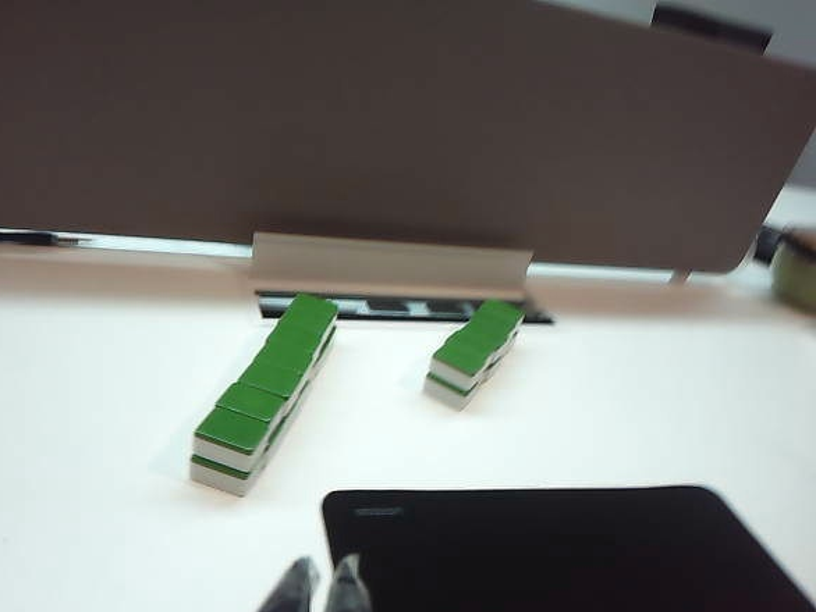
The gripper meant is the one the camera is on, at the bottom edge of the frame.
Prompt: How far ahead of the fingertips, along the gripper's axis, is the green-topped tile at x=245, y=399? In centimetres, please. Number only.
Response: 32.6

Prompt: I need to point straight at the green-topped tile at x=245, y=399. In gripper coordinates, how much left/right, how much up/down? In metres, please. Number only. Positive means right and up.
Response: [-0.096, -0.193]

